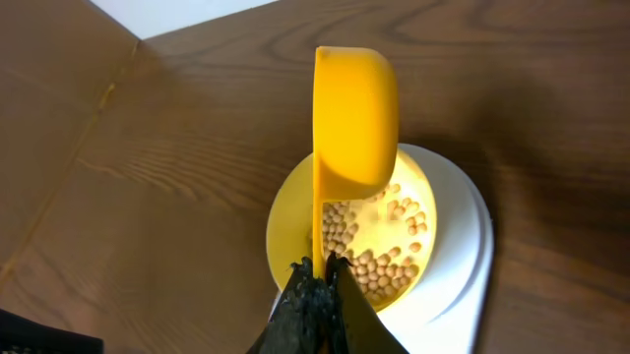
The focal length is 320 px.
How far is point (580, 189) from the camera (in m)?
0.212
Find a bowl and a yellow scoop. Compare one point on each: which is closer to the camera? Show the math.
Bowl: at (278, 236), depth ≈ 23.3 cm
Yellow scoop: at (355, 117), depth ≈ 10.1 cm
Compare the depths: 10.1 < 23.3
Answer: yellow scoop
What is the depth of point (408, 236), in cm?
21.6
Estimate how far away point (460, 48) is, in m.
0.304
